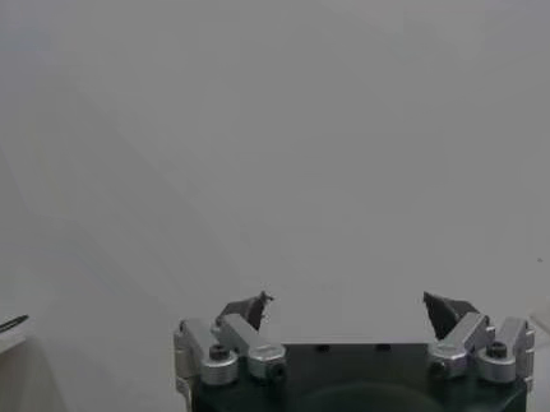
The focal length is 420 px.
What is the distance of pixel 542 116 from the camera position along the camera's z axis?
0.568 meters

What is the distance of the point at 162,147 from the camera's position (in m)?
0.616

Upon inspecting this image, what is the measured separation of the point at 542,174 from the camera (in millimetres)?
577

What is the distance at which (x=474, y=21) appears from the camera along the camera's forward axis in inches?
22.08

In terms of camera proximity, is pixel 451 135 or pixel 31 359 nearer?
pixel 451 135

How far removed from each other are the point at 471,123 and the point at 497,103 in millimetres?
46

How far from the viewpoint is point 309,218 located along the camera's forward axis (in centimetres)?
61.1

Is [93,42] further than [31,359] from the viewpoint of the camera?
No

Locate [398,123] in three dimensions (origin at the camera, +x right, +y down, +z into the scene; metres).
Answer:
(0.178, -0.119, 0.586)

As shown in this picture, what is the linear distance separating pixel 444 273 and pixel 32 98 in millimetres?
642

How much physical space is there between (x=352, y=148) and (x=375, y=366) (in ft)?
1.531

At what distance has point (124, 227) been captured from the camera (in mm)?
634

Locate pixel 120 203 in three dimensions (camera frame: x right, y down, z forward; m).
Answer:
(-0.219, -0.004, 0.630)

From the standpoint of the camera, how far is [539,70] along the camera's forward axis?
561 mm

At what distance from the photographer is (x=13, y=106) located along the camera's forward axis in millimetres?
628

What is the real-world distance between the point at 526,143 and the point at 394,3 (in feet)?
0.909

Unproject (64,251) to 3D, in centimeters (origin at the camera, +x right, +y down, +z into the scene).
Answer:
(-30.3, 6.7, 64.5)

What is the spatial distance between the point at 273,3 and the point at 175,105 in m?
0.197

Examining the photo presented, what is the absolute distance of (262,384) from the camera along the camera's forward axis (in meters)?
0.151

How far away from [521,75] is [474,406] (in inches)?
22.85
